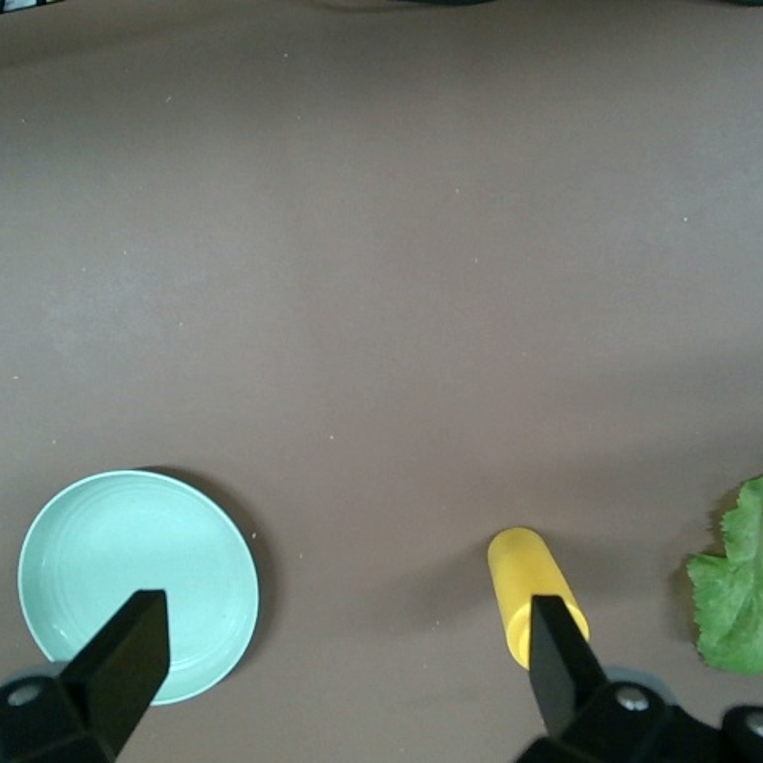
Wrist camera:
### how far forward along the approach axis is the yellow squeeze bottle relative to the finger tips
Give it in centimetres.
24.2

### How far ahead along the tool axis is the mint green plate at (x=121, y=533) from the TCP? Give it in centimetres.
33.5

### Looking at the gripper, is the mint green plate off to its left or its right?
left

### In which lateral direction, left or right, does the yellow squeeze bottle sit relative to the gripper?
right

